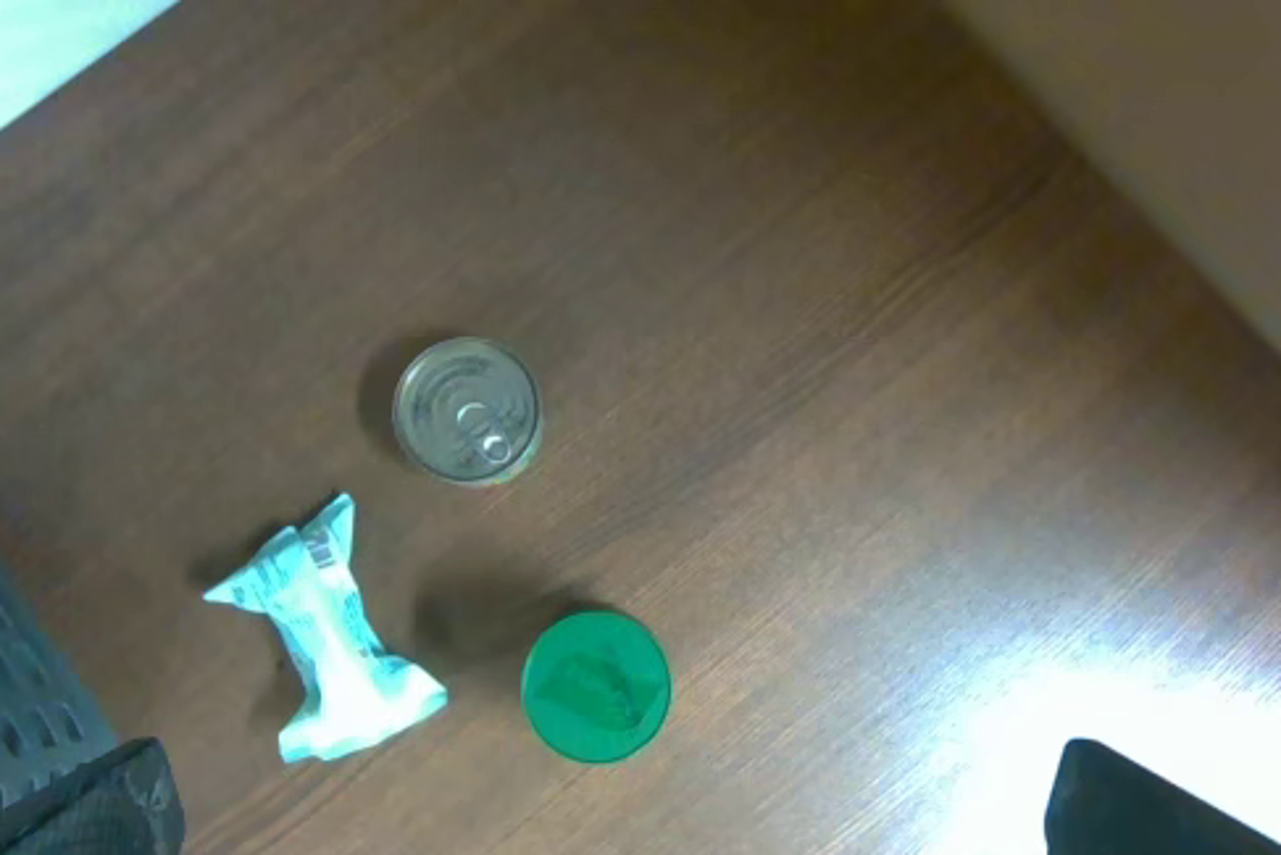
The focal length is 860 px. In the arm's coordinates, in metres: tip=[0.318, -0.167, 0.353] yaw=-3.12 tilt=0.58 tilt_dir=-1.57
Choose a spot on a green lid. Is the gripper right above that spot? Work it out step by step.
Green lid: pixel (601, 680)
Going straight down, the gripper lands at: (610, 651)
Error right in the picture ≈ -0.004 m
Error up in the picture ≈ -0.013 m
Picture right, in the arm's axes = (cos(yaw), sin(yaw)) = (cos(-3.12), sin(-3.12)) = (-1.000, -0.022)
Picture up, in the arm's axes = (-sin(yaw), cos(yaw)) = (0.022, -1.000)
Move = error right × picture right + error up × picture up = -0.004 × (-1.000, -0.022) + (-0.013) × (0.022, -1.000) = (0.004, 0.013) m
New position = tip + move = (0.318, -0.167) + (0.004, 0.013) = (0.322, -0.154) m
Length of the move = √(0.004² + 0.013²) = 0.014 m
Lined up (within 0.02 m)? 0.014 < 0.02, so yes
